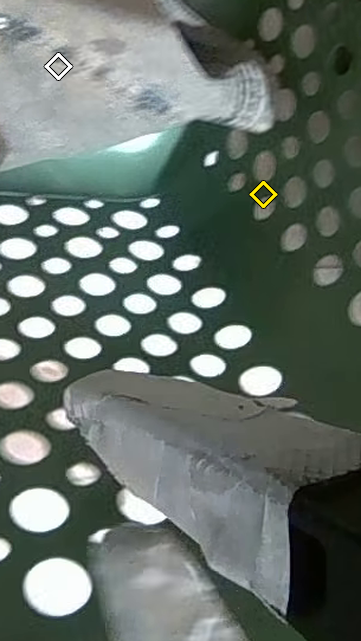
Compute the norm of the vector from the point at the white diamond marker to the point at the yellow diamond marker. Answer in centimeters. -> around 12.8cm
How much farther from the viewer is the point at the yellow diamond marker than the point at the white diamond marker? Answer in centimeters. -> around 7.2cm
